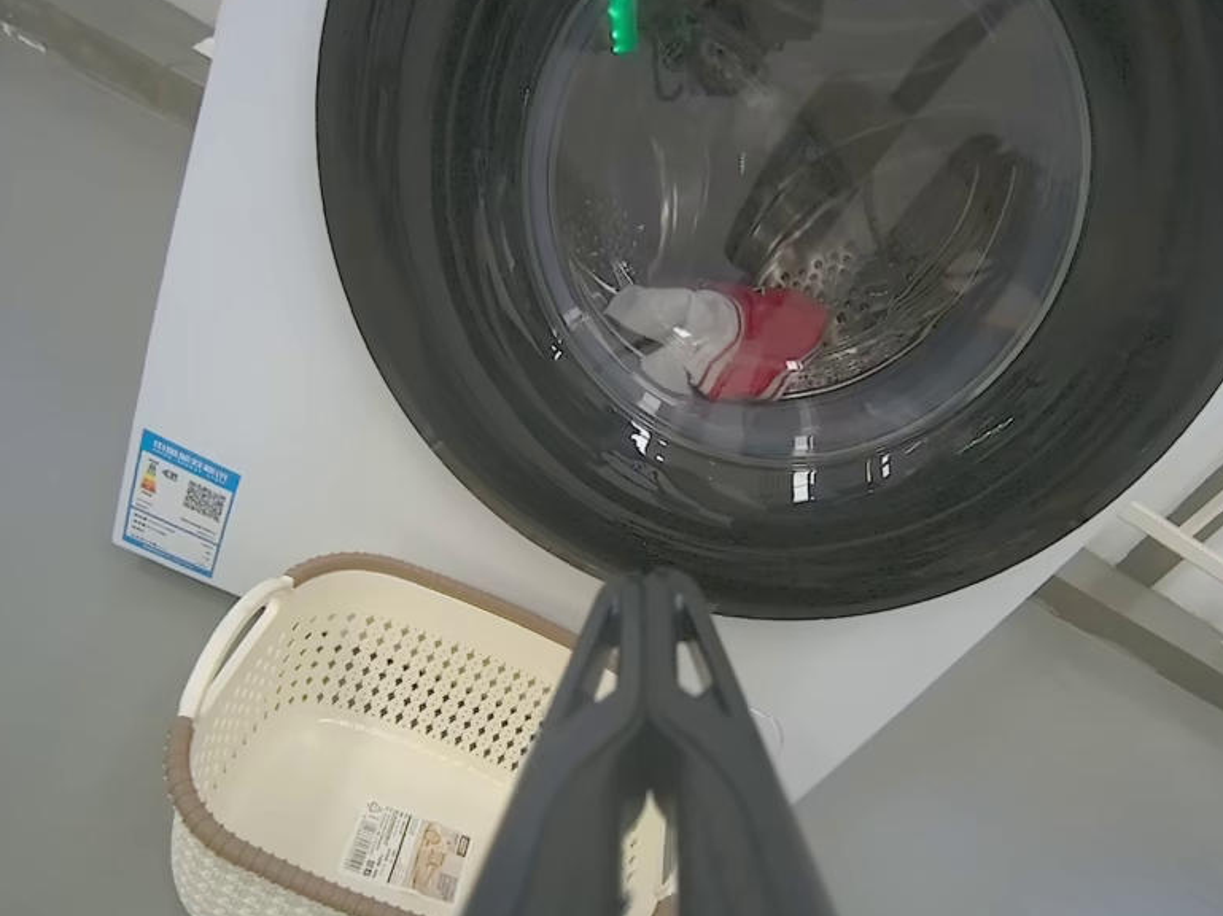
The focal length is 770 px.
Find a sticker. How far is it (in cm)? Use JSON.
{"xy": [180, 504], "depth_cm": 50.7}
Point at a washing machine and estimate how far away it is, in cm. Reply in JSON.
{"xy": [759, 234], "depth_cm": 46.0}
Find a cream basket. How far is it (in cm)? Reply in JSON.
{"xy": [363, 703], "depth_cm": 55.1}
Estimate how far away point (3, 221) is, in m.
0.733
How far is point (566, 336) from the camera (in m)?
0.433
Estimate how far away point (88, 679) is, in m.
0.478
